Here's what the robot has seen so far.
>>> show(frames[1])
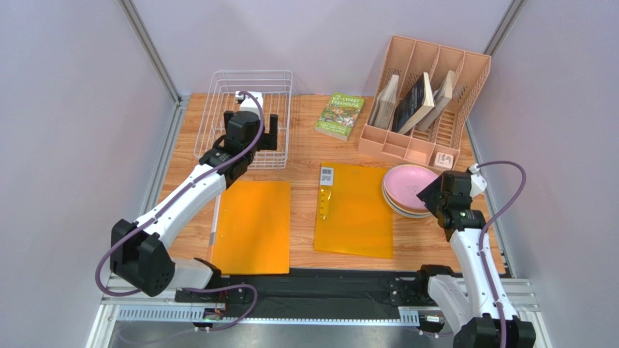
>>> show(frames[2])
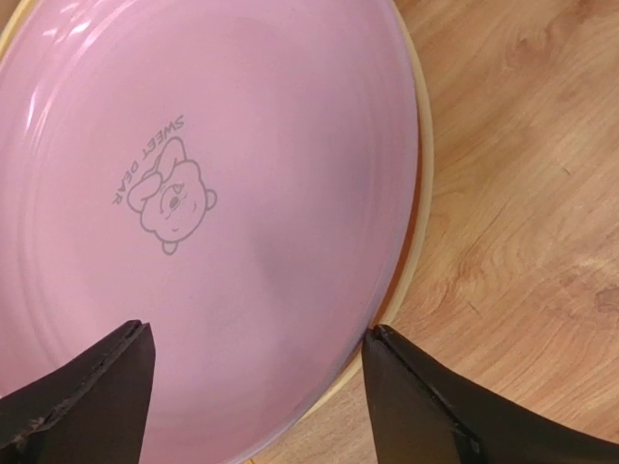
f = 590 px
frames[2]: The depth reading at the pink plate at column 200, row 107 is 215 mm.
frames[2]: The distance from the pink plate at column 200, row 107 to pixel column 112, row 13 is 51 mm.
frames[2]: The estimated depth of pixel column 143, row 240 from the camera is 223 mm.
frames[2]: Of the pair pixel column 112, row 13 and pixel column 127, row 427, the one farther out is pixel column 112, row 13.
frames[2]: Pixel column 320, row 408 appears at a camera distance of 249 mm.
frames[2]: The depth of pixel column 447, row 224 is 229 mm.
